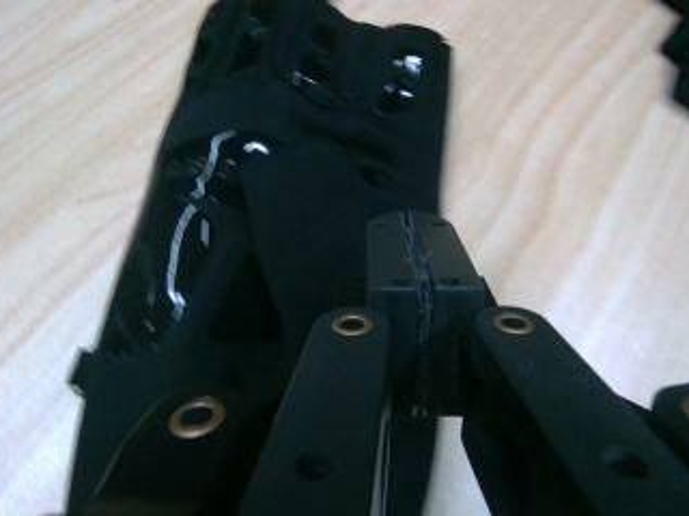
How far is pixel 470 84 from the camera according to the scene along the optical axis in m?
0.181

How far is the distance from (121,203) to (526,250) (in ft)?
0.449

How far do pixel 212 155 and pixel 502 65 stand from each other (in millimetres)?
120

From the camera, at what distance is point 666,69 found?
0.186m

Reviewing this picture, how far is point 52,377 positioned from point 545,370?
0.137 m

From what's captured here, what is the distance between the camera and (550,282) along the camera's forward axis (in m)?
0.150

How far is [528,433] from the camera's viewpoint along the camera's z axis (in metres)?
0.056

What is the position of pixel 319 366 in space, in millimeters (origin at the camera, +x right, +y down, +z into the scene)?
(-3, 15, 67)

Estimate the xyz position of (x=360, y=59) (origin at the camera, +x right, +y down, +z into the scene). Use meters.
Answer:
(0.006, -0.072, 0.169)

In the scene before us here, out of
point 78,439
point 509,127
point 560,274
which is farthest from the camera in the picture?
point 509,127

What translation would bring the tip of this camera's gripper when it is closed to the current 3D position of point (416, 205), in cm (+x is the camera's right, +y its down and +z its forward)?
(0.7, -1.9, 4.0)

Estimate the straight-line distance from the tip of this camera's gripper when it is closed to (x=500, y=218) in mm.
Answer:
63

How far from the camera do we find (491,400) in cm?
6.8

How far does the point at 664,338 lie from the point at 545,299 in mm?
39

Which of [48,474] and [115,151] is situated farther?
[115,151]

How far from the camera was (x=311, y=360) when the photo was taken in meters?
0.068

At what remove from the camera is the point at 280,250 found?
5.14 inches

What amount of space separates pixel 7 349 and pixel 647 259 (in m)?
0.204

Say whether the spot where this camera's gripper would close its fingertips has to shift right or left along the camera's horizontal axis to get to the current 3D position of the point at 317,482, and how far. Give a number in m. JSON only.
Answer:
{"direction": "left", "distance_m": 0.020}

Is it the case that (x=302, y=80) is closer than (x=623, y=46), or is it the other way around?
(x=302, y=80)

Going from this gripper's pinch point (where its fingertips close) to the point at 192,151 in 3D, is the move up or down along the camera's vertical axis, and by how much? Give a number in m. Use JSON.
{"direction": "up", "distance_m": 0.036}

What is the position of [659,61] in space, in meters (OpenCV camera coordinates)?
(0.133, -0.083, 0.188)

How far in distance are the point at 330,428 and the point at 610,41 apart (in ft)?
0.691

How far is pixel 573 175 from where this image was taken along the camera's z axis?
16.6 centimetres

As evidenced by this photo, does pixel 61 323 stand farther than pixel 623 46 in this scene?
No

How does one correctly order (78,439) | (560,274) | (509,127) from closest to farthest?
(78,439) < (560,274) < (509,127)

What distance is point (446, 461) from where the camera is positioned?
128 millimetres
